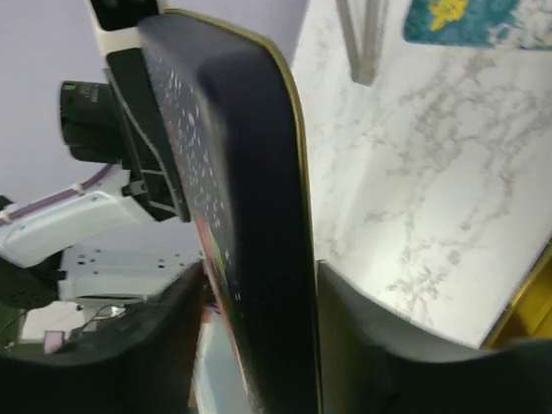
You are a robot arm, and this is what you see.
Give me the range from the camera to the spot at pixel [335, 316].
about 10.5 cm
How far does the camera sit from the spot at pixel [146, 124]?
about 23.2 cm
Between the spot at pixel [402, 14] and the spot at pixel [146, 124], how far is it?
about 37.9 cm
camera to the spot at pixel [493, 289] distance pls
about 32.3 cm
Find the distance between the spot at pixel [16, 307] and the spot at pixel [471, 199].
about 53.8 cm
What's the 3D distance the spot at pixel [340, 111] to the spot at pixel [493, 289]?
about 33.8 cm
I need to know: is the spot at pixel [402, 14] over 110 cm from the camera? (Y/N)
N
